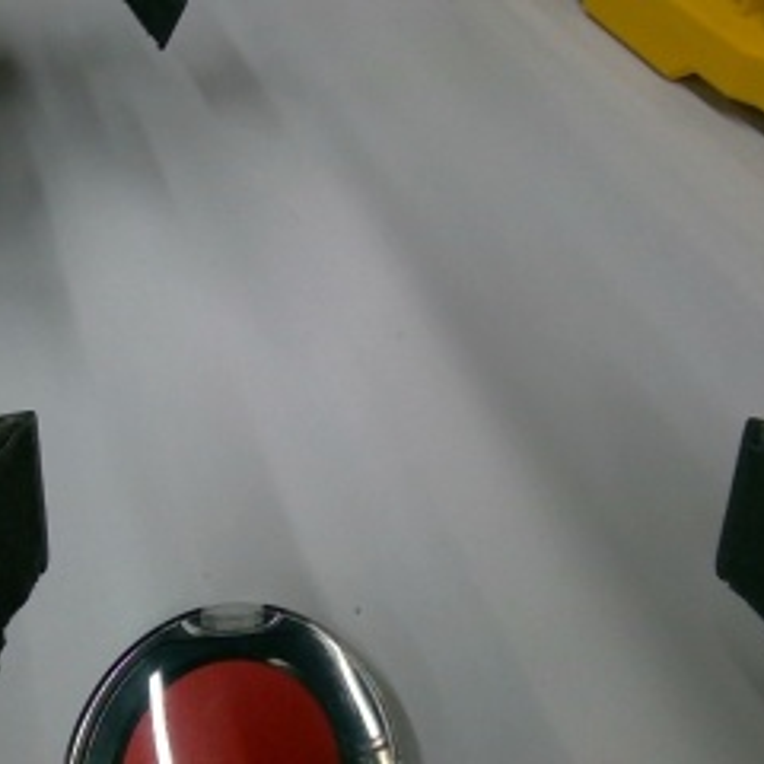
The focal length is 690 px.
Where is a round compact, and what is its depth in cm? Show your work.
Location: (240, 689)
Endpoints: (103, 684), (374, 684)
Span in the image = 374 − 103 = 271 px
Actual span ≈ 5.2 cm
Depth = focal length × actual span ÷ span in the image = 690 × 5.2 ÷ 271 = 13.2 cm
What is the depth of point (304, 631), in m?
0.14
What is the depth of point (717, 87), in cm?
21.8
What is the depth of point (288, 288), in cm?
19.6
